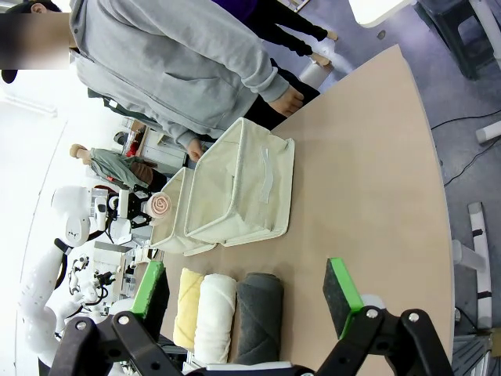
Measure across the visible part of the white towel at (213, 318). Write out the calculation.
Actual span ≈ 7.8 cm
Edge pixels: (197, 317), (232, 321)
Span in pixels = √((232 - 197)² + (321 - 317)²) = 35 px
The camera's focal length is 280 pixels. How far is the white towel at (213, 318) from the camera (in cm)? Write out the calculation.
Distance = focal length × actual span / span in pixels = 280 × 7.8 / 35 = 62.4 cm
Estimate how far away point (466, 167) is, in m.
0.915
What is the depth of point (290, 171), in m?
0.587
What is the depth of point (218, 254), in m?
0.787
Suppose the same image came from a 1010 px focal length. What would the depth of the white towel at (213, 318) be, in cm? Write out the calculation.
Distance = focal length × actual span / span in pixels = 1010 × 7.8 / 35 = 225.1 cm
